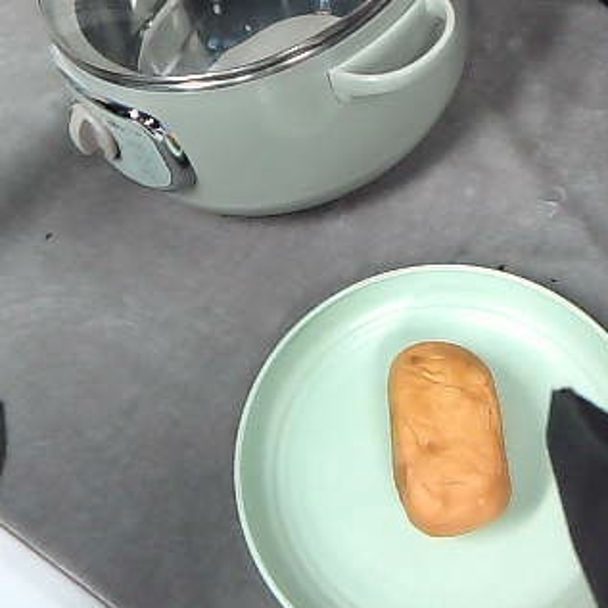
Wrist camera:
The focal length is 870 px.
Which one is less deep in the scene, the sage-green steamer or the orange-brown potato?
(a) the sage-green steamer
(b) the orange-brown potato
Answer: (b)
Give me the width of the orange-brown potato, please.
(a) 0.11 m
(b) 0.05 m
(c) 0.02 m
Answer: (b)
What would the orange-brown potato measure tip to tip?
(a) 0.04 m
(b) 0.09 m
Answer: (b)
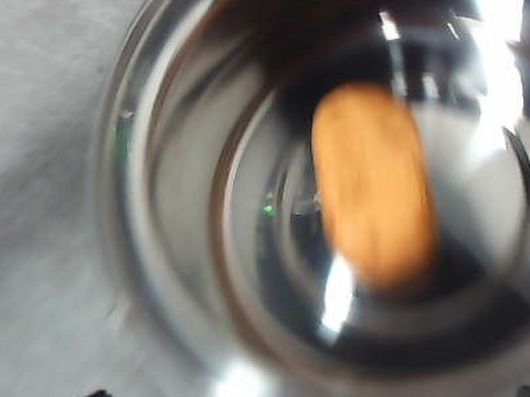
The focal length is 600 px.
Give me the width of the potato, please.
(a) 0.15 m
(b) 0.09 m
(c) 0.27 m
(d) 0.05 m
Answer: (d)
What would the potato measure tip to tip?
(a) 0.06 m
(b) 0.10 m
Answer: (b)
